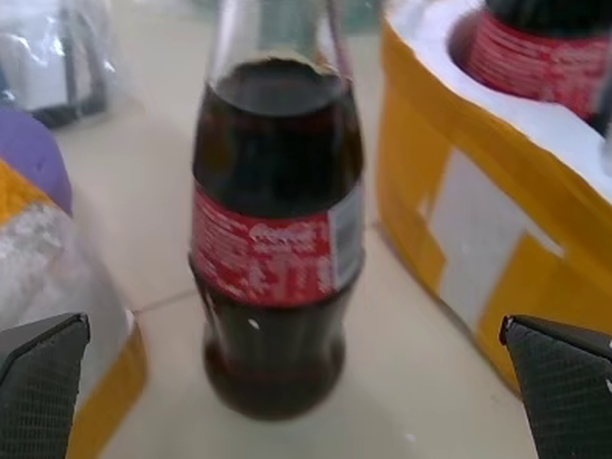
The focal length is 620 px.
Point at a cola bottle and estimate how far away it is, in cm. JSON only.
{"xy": [278, 152], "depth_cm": 15.3}
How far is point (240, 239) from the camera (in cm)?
16.8
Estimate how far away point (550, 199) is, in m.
0.183
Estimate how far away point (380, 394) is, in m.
0.252
